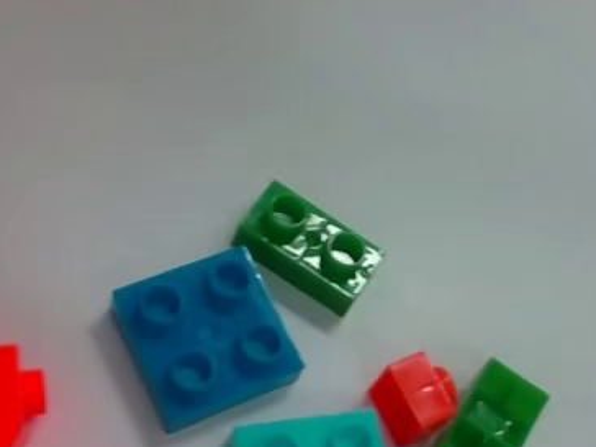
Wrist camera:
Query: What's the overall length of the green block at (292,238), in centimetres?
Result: 3.0 centimeters, roughly.
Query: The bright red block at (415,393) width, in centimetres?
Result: The bright red block at (415,393): about 1.7 centimeters.
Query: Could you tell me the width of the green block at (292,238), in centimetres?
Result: 1.7 centimeters
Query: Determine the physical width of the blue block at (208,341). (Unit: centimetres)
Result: 3.1 centimeters
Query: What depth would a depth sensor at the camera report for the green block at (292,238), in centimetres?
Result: That's 22.0 centimeters.
